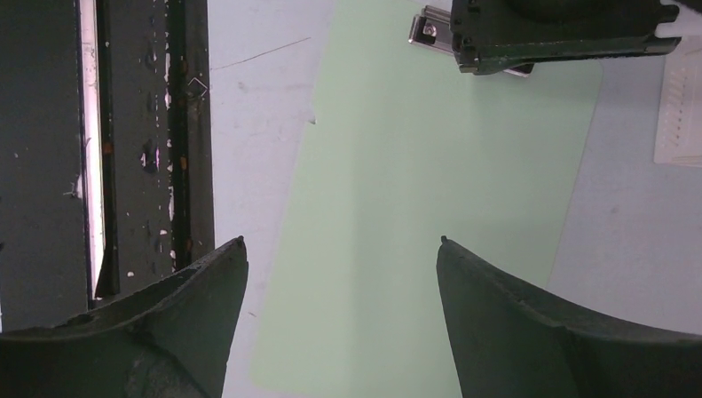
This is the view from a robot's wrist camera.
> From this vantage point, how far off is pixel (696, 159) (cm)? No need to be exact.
28
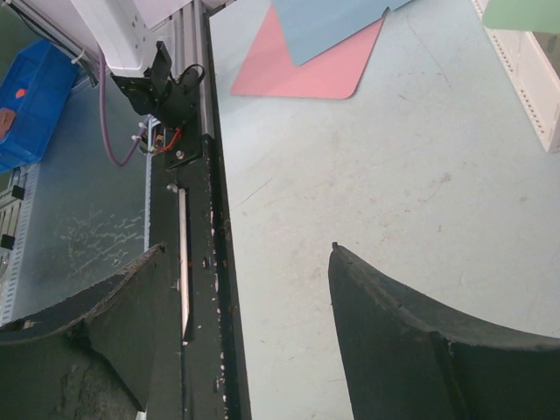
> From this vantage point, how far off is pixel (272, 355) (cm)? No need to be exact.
42
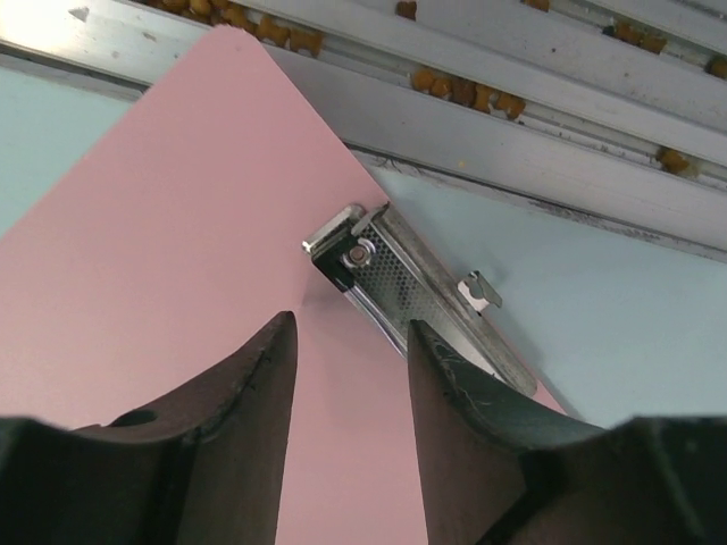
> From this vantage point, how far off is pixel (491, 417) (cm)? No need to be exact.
8
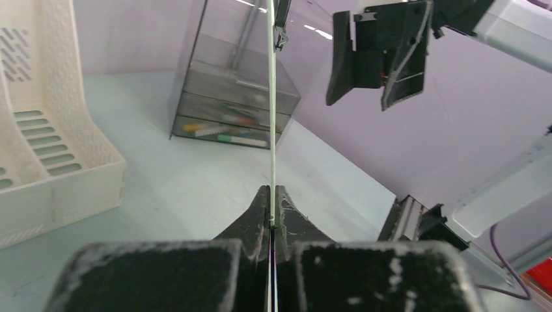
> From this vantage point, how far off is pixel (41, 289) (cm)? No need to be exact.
30
